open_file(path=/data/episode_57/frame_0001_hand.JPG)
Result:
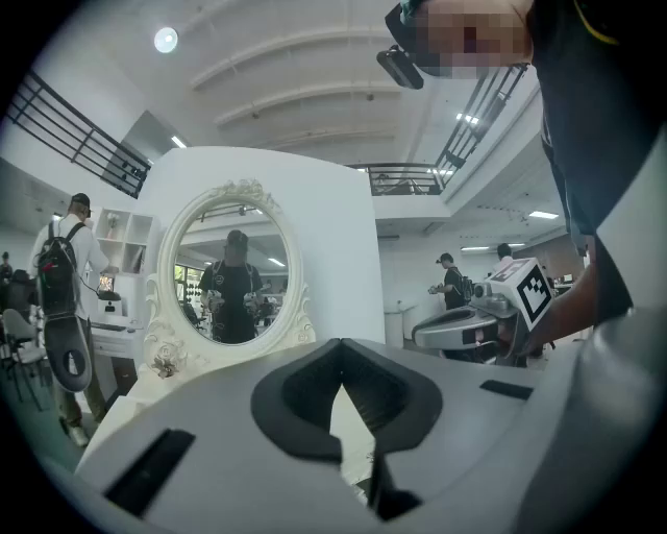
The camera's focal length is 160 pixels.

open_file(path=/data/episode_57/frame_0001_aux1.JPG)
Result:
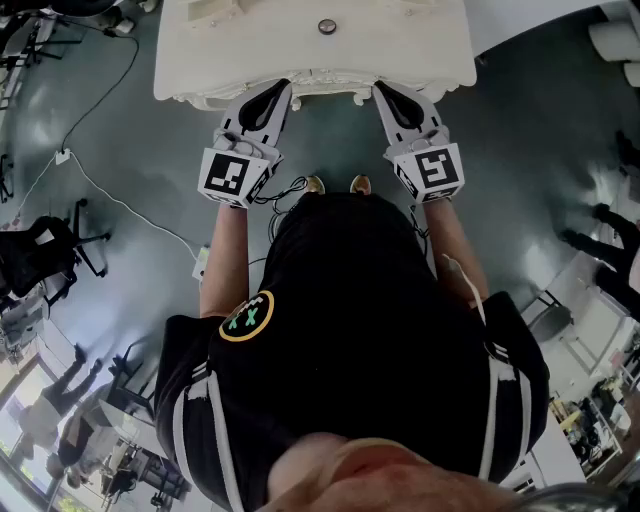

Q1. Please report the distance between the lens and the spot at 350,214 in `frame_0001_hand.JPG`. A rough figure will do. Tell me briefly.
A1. About 106 centimetres.

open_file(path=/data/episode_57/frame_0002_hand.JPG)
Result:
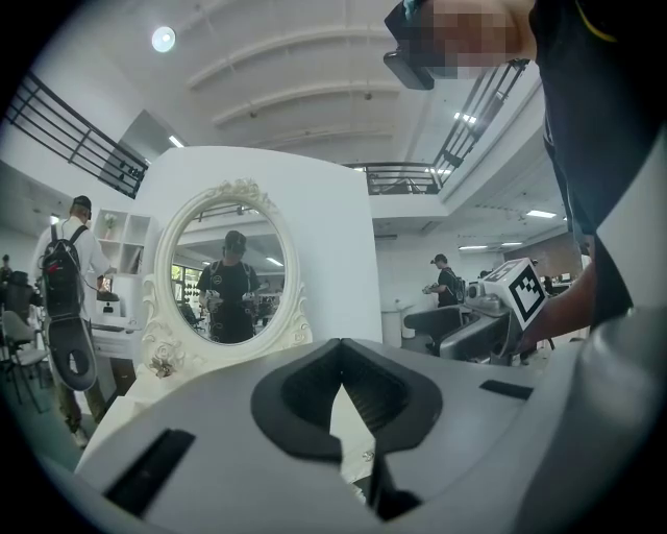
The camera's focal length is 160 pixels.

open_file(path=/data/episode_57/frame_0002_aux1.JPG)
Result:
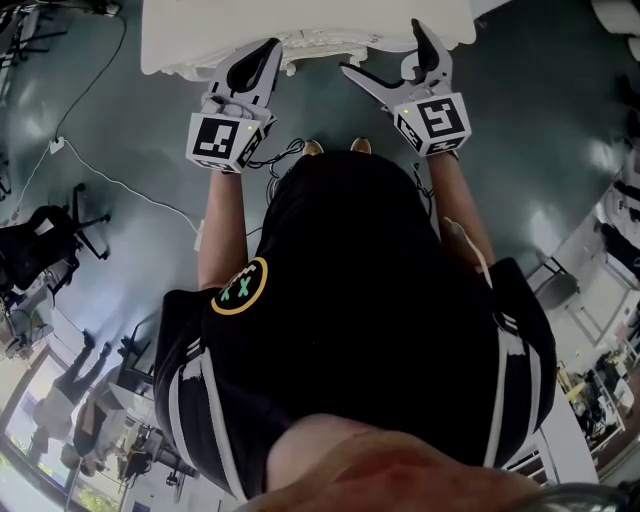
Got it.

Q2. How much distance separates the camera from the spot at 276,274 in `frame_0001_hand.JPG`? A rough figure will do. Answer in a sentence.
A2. That's 69 centimetres.

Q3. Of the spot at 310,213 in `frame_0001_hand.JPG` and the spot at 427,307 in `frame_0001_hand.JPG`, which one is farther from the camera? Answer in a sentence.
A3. The spot at 427,307 in `frame_0001_hand.JPG` is farther.

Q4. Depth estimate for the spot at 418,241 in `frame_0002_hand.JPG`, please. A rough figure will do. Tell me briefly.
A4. Looks like 388 centimetres.

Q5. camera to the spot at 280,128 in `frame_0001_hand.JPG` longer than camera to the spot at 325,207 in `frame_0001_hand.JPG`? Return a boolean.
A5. true

